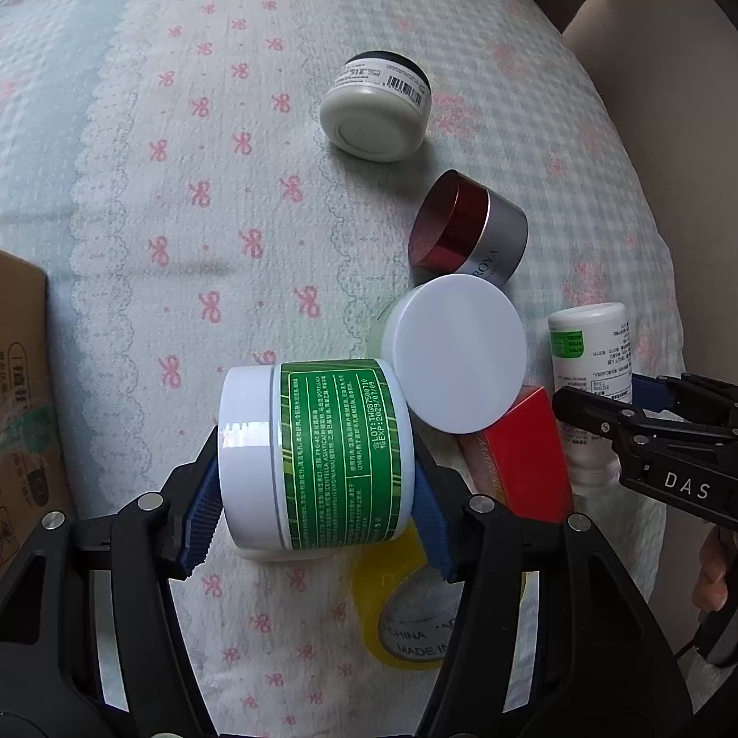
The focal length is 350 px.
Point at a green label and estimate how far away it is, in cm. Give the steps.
Pixel: (338, 421)
Edge pixels: (283, 457), (399, 448)
Apparent span = √((399 − 283)² + (457 − 448)²) = 116 px
True span ≈ 3.3 cm
Distance from the camera = focal length × true span / apparent span = 350 × 3.3 / 116 = 10.0 cm
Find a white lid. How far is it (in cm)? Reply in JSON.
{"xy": [454, 342], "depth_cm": 13.8}
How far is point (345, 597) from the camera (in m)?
0.17
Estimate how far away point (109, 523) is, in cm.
6.9
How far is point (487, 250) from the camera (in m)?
0.14
